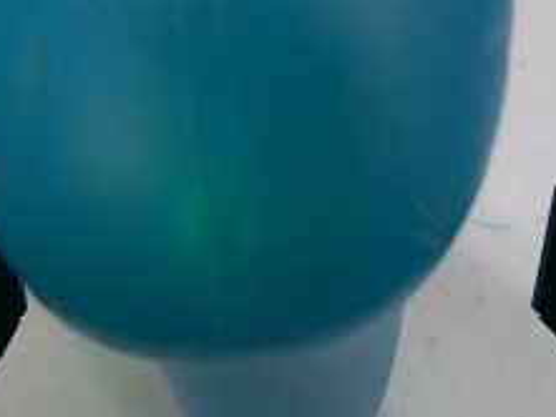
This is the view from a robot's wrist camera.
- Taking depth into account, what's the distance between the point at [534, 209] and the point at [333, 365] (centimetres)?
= 9.3
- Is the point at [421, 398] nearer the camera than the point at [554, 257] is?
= no
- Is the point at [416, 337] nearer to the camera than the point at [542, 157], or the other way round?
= point at [416, 337]
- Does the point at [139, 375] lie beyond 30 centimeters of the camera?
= no
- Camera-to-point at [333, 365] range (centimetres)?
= 18.2
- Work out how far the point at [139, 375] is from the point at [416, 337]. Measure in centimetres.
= 9.2
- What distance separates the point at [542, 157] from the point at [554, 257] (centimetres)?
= 13.4
